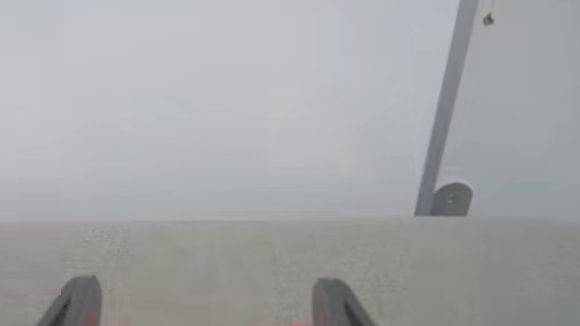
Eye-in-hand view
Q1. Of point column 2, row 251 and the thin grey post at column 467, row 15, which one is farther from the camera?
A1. thin grey post at column 467, row 15

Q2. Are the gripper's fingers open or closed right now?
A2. The gripper is open, with a wide gap between its two fingers.

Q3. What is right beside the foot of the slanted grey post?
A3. A small grey piece with a rounded top is next to the foot of the post.

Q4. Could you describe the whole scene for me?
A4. Two dark grey gripper fingers reach in from the bottom edge over a plain greyish-beige surface. Behind it is a pale, hazy grey background, with a slanted grey post and a small rounded grey piece at its foot on the right.

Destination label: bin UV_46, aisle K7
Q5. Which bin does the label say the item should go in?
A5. The label says it should go in bin UV_46.

